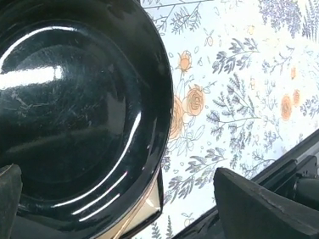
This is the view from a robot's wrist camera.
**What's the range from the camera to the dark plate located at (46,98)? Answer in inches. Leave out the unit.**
6.6

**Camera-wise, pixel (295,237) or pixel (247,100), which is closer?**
pixel (295,237)

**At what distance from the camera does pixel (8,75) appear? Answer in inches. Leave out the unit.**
6.0

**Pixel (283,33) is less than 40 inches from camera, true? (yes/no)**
yes

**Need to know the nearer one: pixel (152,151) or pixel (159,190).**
pixel (152,151)

